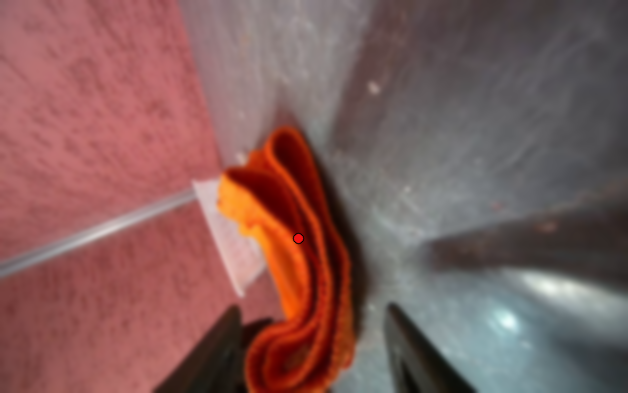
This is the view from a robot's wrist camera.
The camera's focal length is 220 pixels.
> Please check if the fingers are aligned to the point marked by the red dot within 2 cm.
yes
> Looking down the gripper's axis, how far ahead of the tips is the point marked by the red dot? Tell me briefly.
Estimated 4 cm.
